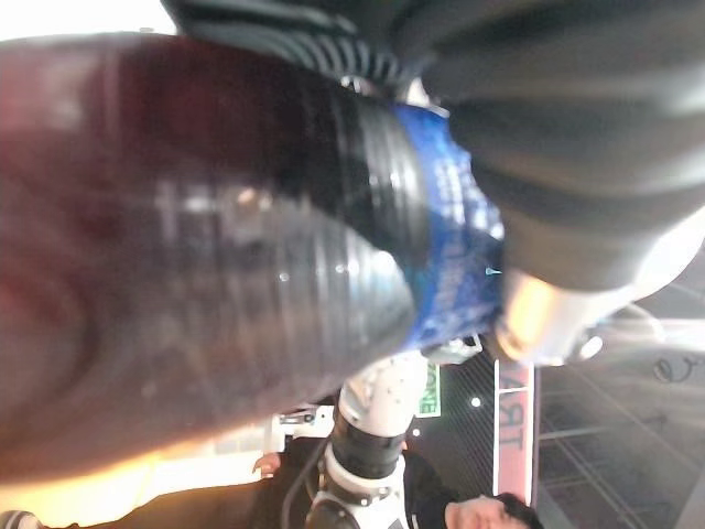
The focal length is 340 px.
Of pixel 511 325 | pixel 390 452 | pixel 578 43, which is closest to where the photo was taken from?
pixel 578 43

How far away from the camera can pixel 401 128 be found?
0.220 feet

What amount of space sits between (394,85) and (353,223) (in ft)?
0.13

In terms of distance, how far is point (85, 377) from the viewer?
4.8 centimetres

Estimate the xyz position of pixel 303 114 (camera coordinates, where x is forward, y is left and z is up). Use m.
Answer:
(0.059, 0.010, 0.029)

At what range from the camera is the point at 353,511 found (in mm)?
271

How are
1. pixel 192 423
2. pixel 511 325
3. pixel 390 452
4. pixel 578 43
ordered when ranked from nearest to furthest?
1. pixel 578 43
2. pixel 192 423
3. pixel 511 325
4. pixel 390 452

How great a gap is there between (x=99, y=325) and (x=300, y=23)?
0.06m

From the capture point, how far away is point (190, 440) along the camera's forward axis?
65mm

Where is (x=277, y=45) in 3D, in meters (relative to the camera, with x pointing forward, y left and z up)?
(0.065, 0.016, 0.045)

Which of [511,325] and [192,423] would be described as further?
[511,325]

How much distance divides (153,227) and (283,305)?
2.2 centimetres

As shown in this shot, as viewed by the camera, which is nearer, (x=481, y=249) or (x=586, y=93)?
(x=586, y=93)

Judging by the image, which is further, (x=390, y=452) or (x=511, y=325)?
(x=390, y=452)

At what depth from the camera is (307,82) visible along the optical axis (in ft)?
0.20

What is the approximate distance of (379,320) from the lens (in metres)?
0.07

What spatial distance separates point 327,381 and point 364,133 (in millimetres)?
49

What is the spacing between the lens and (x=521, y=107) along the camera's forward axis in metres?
0.05

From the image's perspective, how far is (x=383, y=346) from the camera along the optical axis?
0.07 meters

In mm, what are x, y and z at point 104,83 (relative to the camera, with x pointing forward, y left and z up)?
(47, 35, 27)

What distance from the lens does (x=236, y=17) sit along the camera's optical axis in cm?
6.1

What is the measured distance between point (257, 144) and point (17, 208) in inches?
1.24

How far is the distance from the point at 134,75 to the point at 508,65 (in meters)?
0.05
